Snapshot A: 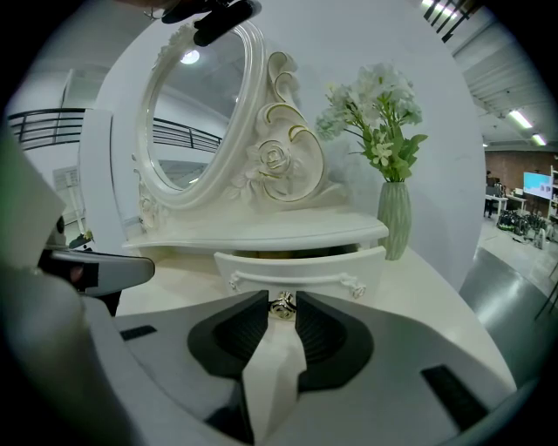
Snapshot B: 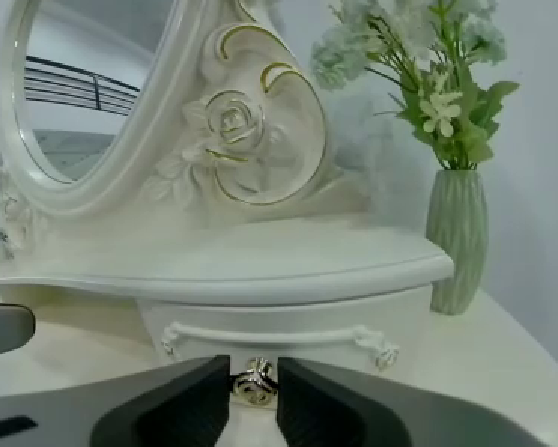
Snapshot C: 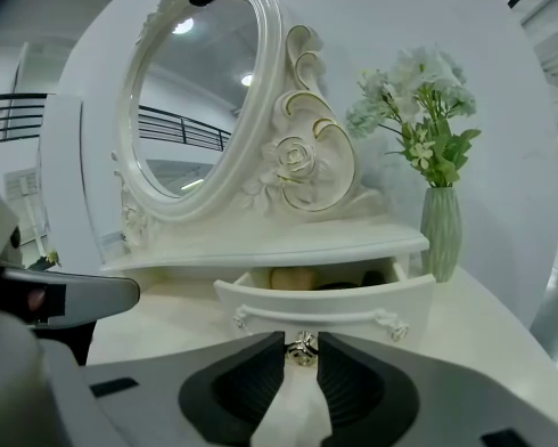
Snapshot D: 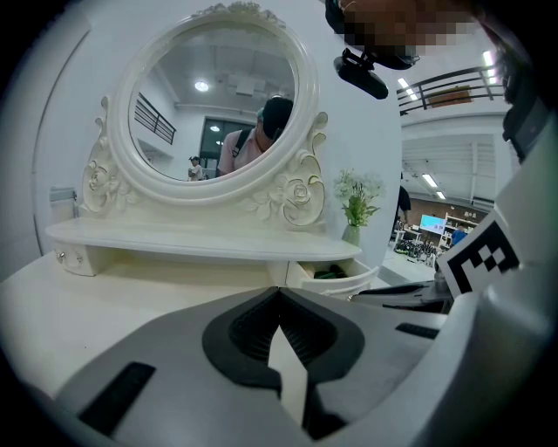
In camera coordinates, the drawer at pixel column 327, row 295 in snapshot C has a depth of 10.0 cm.
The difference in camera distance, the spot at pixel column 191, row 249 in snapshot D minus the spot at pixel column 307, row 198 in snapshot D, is -13.9 cm.
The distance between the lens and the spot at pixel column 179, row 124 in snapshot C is 361.0 cm.
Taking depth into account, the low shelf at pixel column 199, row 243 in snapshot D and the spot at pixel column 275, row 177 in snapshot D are 20.9 cm apart.
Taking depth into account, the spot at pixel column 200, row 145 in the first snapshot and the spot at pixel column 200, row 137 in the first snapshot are 24.9 cm apart.
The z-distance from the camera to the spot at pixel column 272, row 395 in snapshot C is 7.1 cm.
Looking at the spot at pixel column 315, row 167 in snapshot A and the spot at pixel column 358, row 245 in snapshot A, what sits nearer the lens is the spot at pixel column 358, row 245 in snapshot A.
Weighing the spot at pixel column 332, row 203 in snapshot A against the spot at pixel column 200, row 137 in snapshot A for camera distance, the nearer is the spot at pixel column 332, row 203 in snapshot A.
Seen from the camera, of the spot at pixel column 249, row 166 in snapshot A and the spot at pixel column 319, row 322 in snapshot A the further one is the spot at pixel column 249, row 166 in snapshot A.
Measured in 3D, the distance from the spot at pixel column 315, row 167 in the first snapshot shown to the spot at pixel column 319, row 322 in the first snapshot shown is 21.3 cm.
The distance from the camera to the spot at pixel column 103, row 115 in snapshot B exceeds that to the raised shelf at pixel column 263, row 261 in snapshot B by 303.2 cm.
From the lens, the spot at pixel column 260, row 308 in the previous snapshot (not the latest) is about 12.0 cm away.
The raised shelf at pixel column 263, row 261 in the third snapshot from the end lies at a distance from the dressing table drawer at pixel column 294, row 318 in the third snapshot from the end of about 3.3 cm.
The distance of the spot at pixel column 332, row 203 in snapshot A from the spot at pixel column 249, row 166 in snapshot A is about 17.2 cm.
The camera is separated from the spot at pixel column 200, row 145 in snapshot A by 341.4 cm.
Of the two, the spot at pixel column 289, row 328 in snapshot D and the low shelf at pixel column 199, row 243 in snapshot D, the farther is the low shelf at pixel column 199, row 243 in snapshot D.
